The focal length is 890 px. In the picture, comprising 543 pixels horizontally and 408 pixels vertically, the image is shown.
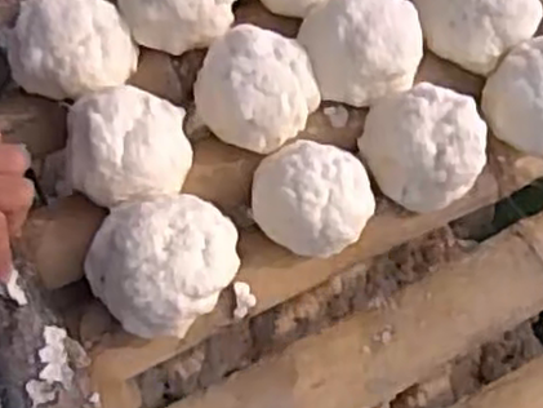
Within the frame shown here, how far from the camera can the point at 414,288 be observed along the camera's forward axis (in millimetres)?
567

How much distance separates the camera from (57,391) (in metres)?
0.480

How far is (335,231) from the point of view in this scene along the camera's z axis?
51.7cm

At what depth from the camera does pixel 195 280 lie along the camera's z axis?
0.478 metres

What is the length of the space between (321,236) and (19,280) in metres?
0.173

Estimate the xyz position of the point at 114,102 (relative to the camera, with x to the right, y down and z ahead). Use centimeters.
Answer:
(-8.9, -5.7, 50.1)

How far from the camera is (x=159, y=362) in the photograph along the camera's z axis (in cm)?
52.4

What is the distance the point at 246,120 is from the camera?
531 mm

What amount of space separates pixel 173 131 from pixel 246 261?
0.091 m

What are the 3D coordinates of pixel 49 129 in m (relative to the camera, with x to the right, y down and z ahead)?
(-0.136, -0.045, 0.542)

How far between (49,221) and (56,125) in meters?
0.060

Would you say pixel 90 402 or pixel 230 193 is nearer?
pixel 90 402

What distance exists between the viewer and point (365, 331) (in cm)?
54.8

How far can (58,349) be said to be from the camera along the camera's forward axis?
489mm

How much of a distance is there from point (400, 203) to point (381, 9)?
0.395 ft

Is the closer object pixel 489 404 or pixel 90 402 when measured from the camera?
pixel 90 402

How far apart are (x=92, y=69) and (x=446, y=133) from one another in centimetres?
21.2

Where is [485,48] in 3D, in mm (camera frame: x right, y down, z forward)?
(137, -99, 577)

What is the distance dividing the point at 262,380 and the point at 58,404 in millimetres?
120

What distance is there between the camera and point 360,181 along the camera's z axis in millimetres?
533

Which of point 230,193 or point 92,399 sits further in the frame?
point 230,193
